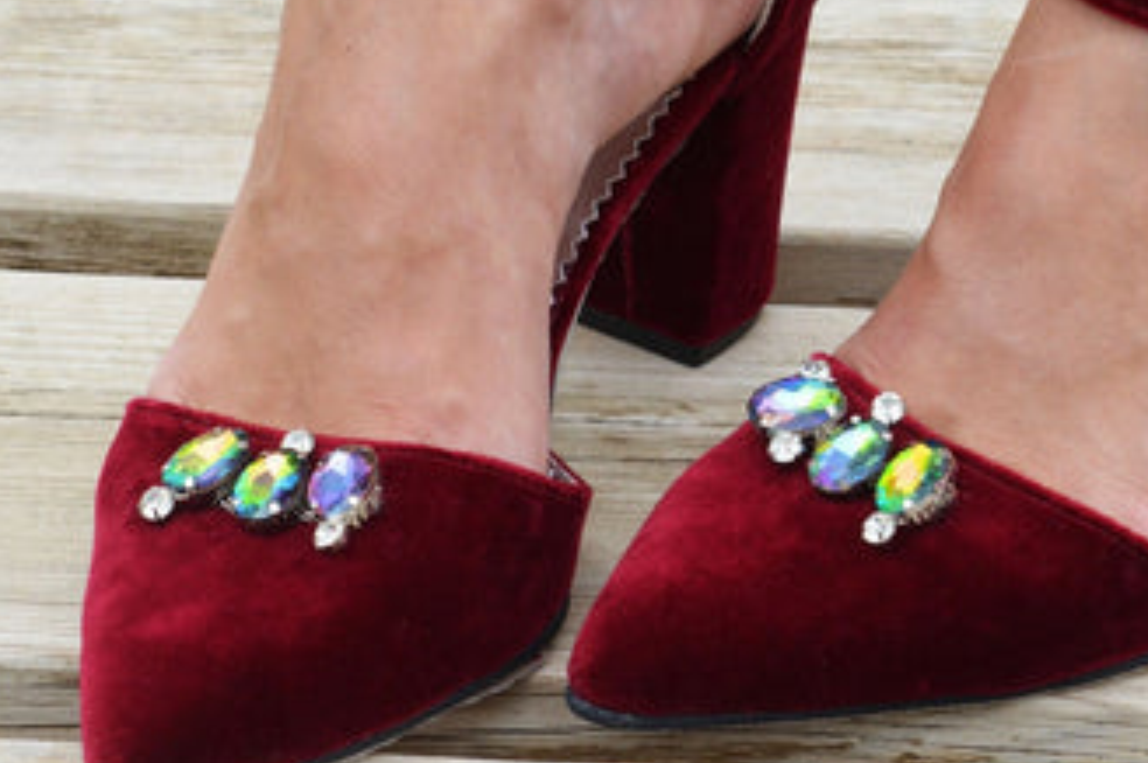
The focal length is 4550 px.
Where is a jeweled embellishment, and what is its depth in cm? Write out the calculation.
Pixel: (855, 449)
Edges: (761, 386), (946, 512)
Apparent span = √((946 - 761)² + (512 - 386)²) = 224 px
Real span ≈ 3.6 cm
Depth = focal length × real span / apparent span = 4550 × 3.6 / 224 = 73.1 cm
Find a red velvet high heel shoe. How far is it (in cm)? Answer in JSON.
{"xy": [407, 530], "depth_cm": 70.7}
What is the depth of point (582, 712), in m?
0.715
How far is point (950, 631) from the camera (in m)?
0.717
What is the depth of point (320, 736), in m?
0.700
